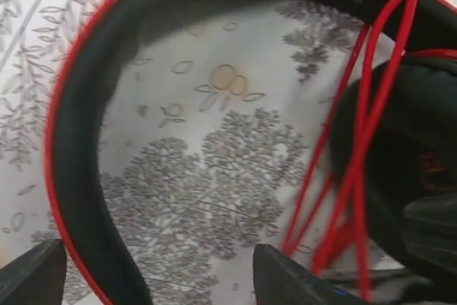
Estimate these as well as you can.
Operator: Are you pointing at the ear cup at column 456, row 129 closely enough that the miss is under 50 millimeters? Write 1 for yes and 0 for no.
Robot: 0
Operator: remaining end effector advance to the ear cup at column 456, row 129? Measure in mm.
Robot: 31 millimeters
